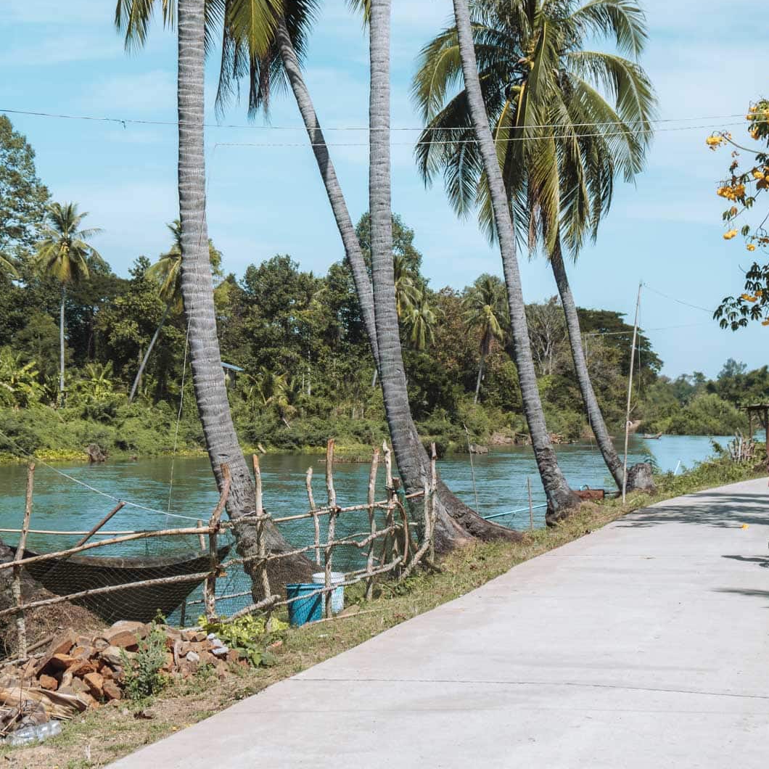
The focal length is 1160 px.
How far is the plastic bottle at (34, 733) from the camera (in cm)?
690.2
